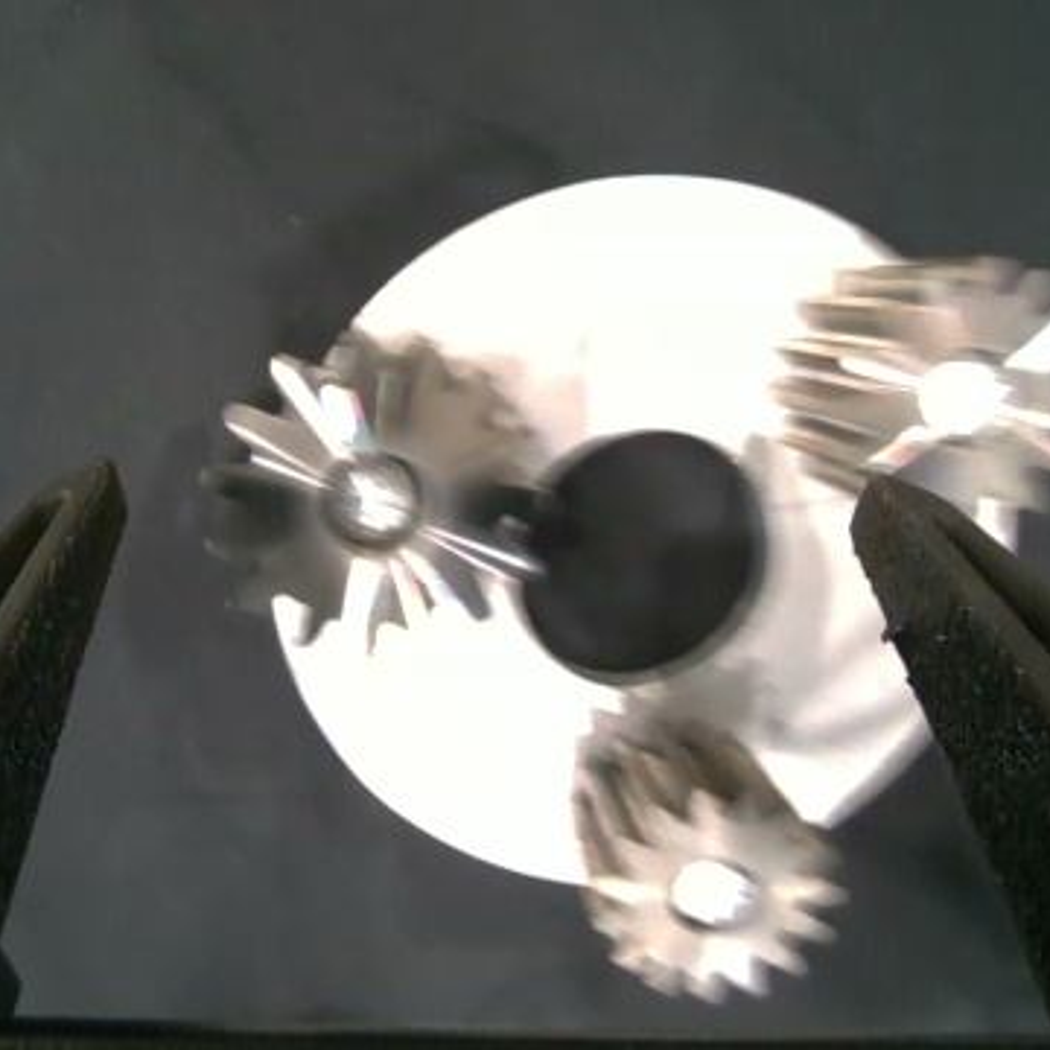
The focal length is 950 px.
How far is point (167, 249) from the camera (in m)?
0.17
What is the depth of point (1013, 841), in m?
0.09
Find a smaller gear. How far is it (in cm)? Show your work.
Pixel: (707, 858)
Edge pixels: (693, 725), (727, 988)
Size in pixels = sqrt((727 - 693)^2 + (988 - 725)^2) = 265 px
Real size: about 4.8 cm
Distance = focal length * real size / size in pixels = 950 * 4.8 / 265 = 17.2 cm
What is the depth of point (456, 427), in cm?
14.8
